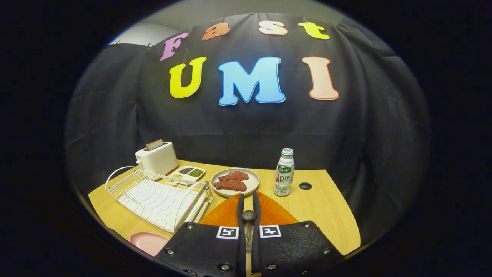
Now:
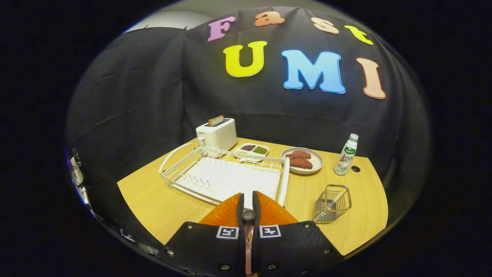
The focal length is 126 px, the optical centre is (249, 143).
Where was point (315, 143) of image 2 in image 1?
[257, 161]
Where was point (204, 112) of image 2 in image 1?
[152, 135]
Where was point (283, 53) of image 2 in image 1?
[220, 67]
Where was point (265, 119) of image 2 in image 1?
[204, 139]
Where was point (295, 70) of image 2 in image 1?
[230, 84]
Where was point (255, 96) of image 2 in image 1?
[193, 116]
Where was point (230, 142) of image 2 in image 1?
[169, 165]
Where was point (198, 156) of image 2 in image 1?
[138, 178]
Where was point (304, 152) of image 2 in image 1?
[241, 173]
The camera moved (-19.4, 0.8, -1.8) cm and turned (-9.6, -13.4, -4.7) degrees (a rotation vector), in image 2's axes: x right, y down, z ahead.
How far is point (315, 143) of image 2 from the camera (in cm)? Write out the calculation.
Match in image 1: (257, 161)
Lens distortion: too large to triangulate
Estimated depth ~ 69.9 cm
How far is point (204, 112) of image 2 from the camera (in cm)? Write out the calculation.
Match in image 1: (152, 135)
Lens distortion: too large to triangulate
Estimated depth ~ 94.1 cm
